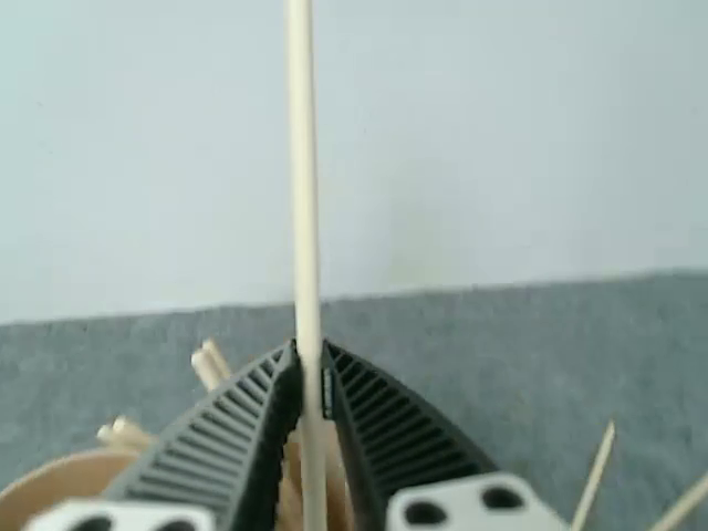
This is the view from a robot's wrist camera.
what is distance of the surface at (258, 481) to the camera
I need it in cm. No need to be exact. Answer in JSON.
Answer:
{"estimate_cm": 8}
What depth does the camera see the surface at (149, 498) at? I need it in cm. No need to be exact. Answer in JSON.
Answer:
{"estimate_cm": 8}
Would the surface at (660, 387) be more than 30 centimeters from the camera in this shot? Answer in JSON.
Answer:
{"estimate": true}
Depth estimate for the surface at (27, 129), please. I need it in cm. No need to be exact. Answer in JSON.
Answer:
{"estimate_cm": 34}
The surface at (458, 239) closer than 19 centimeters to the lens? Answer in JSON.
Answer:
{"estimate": false}
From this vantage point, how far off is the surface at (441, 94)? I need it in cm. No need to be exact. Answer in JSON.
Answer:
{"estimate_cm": 35}
